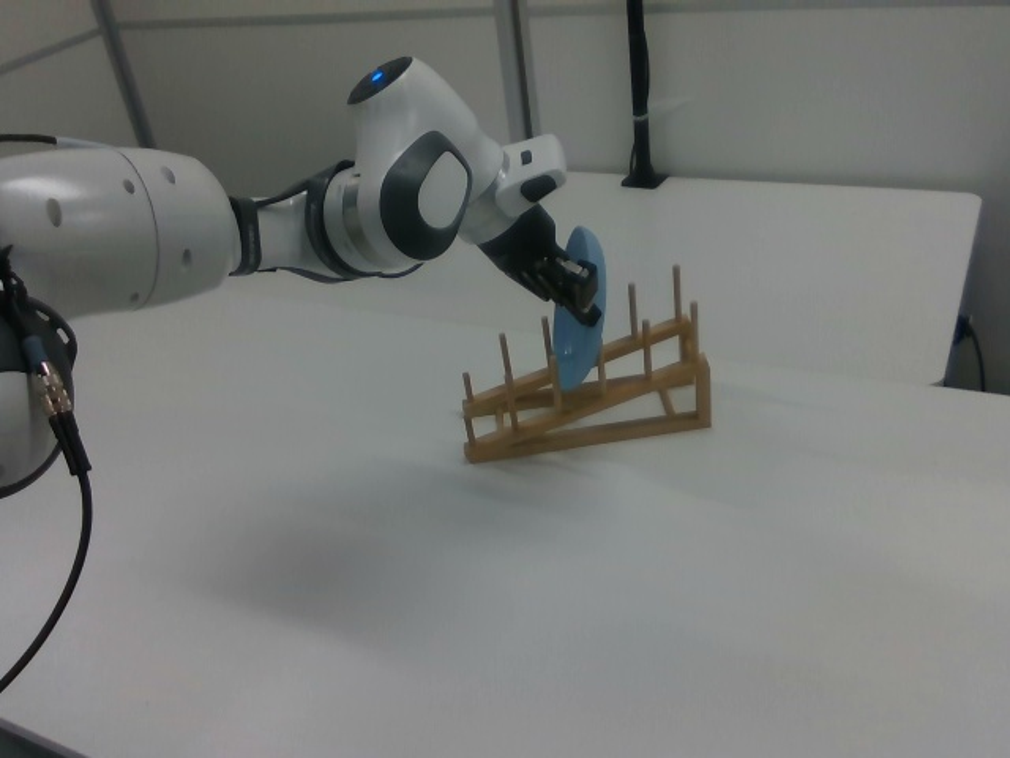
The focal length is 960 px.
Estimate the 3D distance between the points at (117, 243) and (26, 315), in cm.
7.7
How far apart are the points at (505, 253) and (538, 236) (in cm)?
3.7
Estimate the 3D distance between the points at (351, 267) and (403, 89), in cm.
16.1
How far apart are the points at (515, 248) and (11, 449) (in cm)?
52.2
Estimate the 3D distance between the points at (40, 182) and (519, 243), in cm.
46.0
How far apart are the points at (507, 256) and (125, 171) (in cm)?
40.8
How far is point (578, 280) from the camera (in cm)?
95.1
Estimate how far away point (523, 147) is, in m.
0.914
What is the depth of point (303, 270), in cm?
88.0
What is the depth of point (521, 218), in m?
0.928
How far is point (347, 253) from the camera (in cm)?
83.8
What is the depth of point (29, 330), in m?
0.540
